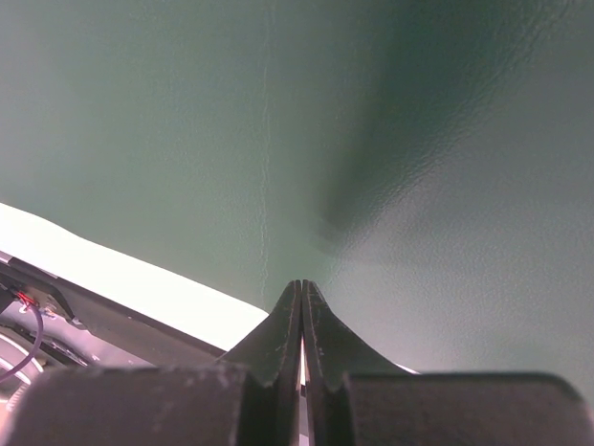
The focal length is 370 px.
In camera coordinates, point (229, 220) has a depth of 20.2 cm.
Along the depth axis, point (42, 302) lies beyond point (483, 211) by 29.1 cm.
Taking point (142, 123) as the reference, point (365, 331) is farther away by 5.1 cm.
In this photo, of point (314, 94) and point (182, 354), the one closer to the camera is point (314, 94).
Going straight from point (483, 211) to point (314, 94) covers 7.7 cm.
